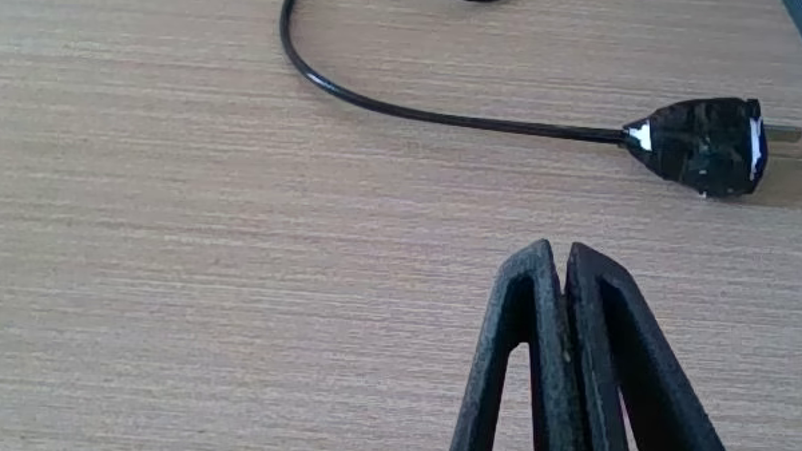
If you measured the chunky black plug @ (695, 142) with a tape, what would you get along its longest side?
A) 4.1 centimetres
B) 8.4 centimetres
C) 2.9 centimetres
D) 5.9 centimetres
A) 4.1 centimetres
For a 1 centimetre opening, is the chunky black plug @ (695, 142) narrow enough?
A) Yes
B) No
B) No
